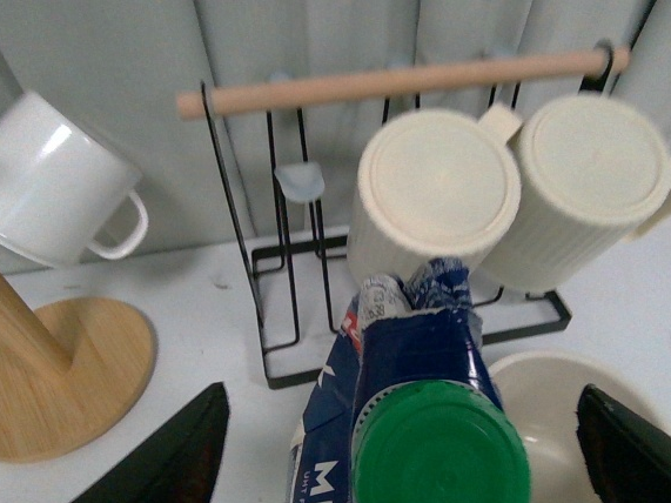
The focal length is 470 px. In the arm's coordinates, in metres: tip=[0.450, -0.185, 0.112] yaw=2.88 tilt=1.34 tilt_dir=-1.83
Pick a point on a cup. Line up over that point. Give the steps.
Cup: pixel (49, 185)
Spot straight below the gripper: (392, 387)
Offset right in the image ≈ -0.156 m
Offset up in the image ≈ 0.138 m
Image right, in the arm's axes = (cos(yaw), sin(yaw)) = (cos(2.88), sin(2.88)) = (-0.966, 0.259)
Image up, in the arm's axes = (-sin(yaw), cos(yaw)) = (-0.259, -0.966)
Move = offset right * image right + offset up * image up = -0.156 * (-0.966, 0.259) + 0.138 * (-0.259, -0.966) = (0.115, -0.174) m
Target = tip + move = (0.450, -0.185) + (0.115, -0.174) = (0.565, -0.359) m
Length of the move = sqrt(0.115^2 + (-0.174)^2) = 0.209 m
Already lined up (within 0.02 m)? 0.209 >= 0.02, so no
